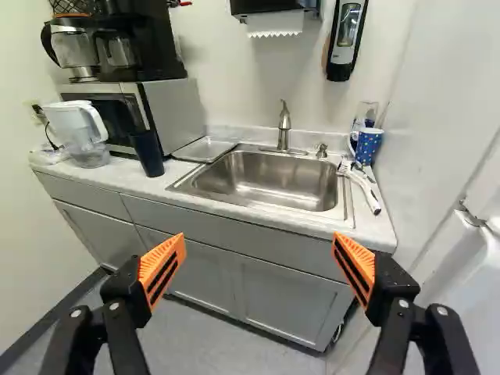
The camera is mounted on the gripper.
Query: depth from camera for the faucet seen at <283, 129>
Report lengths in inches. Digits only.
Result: 35
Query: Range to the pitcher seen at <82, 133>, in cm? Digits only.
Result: 70
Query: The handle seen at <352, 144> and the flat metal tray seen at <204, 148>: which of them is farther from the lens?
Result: flat metal tray
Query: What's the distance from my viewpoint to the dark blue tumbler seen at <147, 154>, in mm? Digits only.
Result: 672
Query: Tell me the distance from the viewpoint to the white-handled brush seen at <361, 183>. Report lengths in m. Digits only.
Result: 0.64
